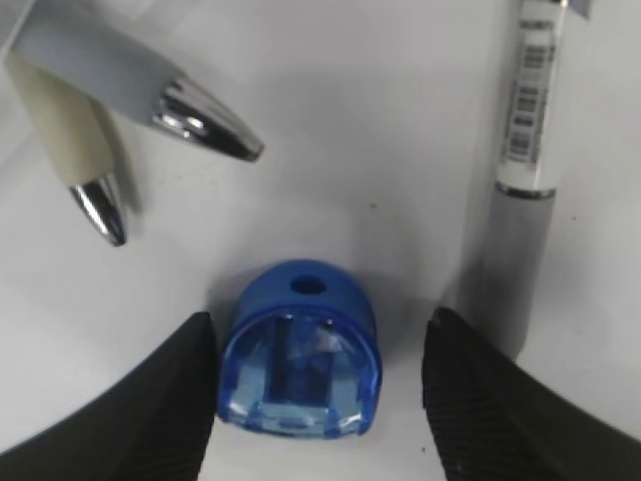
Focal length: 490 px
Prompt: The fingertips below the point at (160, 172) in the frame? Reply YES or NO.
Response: YES

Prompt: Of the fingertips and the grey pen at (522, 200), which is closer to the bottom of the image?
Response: the fingertips

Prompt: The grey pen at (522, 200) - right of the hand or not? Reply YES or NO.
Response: YES

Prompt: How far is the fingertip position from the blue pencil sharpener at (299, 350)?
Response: 16 mm

